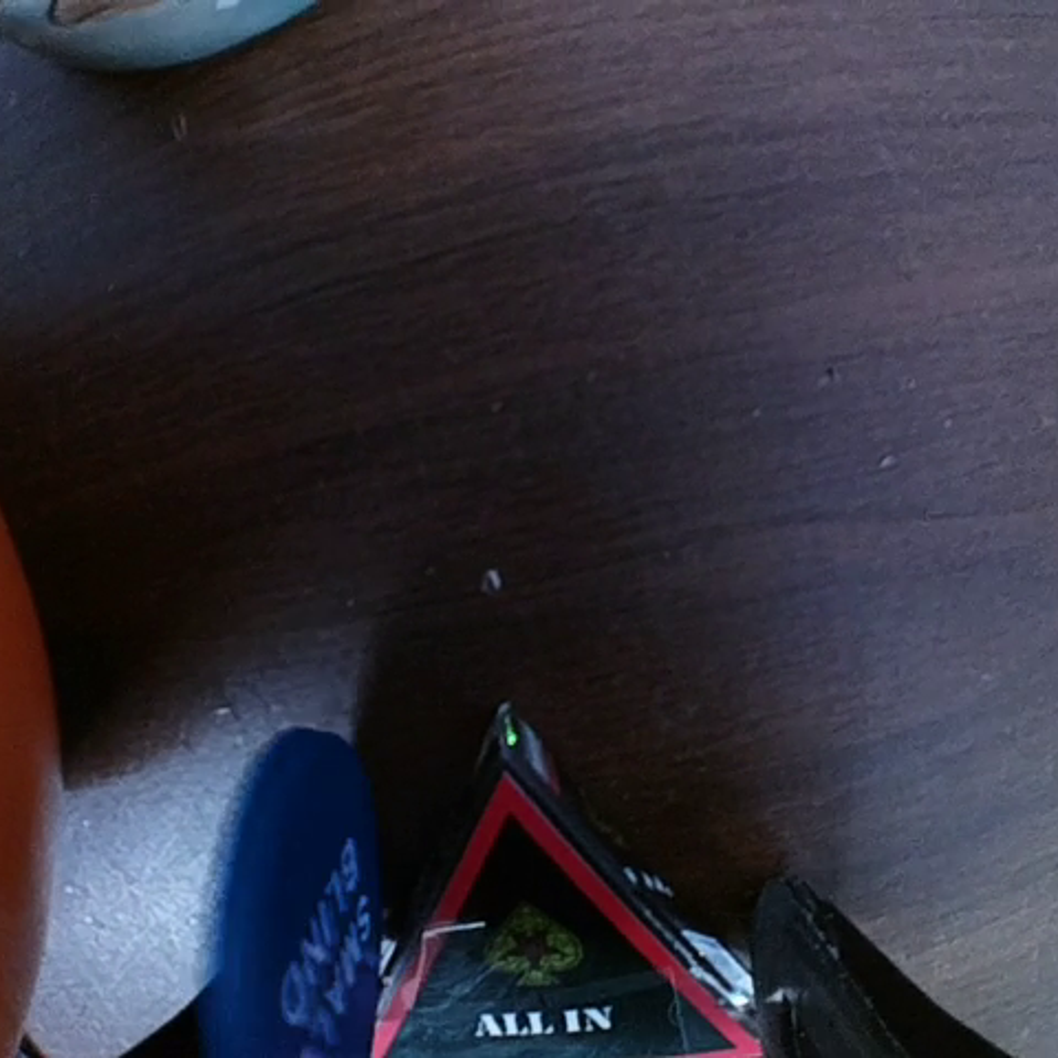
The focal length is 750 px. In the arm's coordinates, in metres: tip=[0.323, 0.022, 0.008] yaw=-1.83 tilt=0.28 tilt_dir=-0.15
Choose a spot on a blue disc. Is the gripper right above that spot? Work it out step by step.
Blue disc: pixel (296, 986)
Going straight down, the gripper lands at: (555, 925)
Gap right in the picture ≈ -0.024 m
Gap up in the picture ≈ 0.015 m (measured in the arm's xy plane; from this camera angle, the point appears below the landing spot)
Picture right, in the arm's axes = (cos(yaw), sin(yaw)) = (cos(-1.83), sin(-1.83)) = (-0.256, -0.967)
Picture up, in the arm's axes = (-sin(yaw), cos(yaw)) = (0.967, -0.256)
Move = gap right × picture right + gap up × picture up = -0.024 × (-0.256, -0.967) + 0.015 × (0.967, -0.256) = (0.021, 0.019) m
Goal = tip + move = (0.323, 0.022) + (0.021, 0.019) = (0.344, 0.041) m
Distance to move = √(0.021² + 0.019²) = 0.028 m
Lined up (within 0.02 m)? 0.028 ≥ 0.02, so no
